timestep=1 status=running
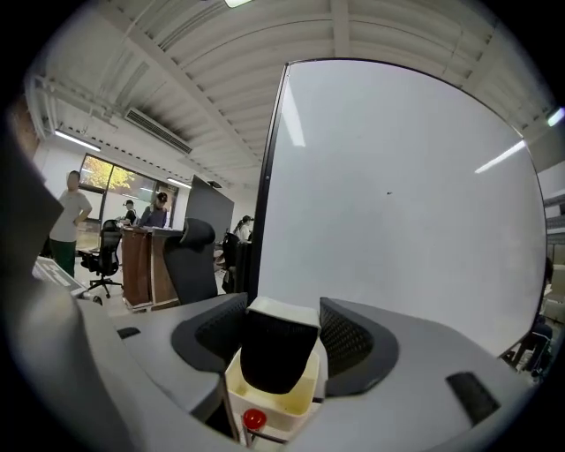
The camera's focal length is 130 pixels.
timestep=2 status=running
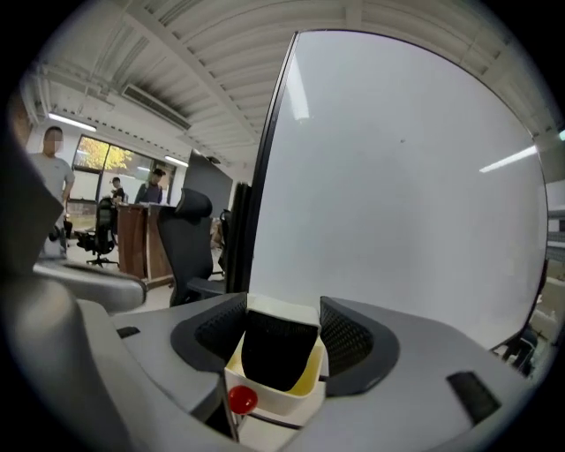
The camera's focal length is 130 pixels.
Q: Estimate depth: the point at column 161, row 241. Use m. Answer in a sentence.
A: As far as I can tell, the point at column 161, row 241 is 0.49 m from the camera.
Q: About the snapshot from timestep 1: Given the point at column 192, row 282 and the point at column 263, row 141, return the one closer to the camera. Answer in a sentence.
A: Between the point at column 192, row 282 and the point at column 263, row 141, the lens is nearest to the point at column 192, row 282.
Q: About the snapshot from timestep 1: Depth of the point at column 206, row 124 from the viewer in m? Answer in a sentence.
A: Along the camera's viewing axis, the point at column 206, row 124 is 1.64 m out.
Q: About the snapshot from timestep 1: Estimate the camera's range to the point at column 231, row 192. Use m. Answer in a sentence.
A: The point at column 231, row 192 has a depth from the camera of 3.49 m.
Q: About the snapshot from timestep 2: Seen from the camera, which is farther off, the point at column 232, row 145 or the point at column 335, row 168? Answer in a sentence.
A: Of the two, the point at column 232, row 145 and the point at column 335, row 168, the farther is the point at column 232, row 145.
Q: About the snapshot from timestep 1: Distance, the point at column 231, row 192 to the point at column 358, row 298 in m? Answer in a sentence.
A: Measured in 3D, the distance from the point at column 231, row 192 to the point at column 358, row 298 is 3.80 m.
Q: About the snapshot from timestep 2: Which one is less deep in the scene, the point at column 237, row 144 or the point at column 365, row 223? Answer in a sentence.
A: From the camera's viewpoint, the closer of the point at column 237, row 144 and the point at column 365, row 223 is the point at column 365, row 223.
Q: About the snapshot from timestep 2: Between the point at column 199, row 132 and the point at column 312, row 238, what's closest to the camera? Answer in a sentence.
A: Between the point at column 312, row 238 and the point at column 199, row 132, the nearer to the camera turns out to be the point at column 312, row 238.
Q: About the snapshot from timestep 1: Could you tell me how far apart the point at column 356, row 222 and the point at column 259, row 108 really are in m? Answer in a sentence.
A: In the real scene, the point at column 356, row 222 and the point at column 259, row 108 are separated by 2.09 m, point to point.
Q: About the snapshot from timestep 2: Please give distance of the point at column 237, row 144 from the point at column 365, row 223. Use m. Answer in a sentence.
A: A straight line from the point at column 237, row 144 to the point at column 365, row 223 would be 3.14 m long.
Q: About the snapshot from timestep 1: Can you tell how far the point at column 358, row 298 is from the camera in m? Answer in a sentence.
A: The depth of the point at column 358, row 298 is 0.17 m.
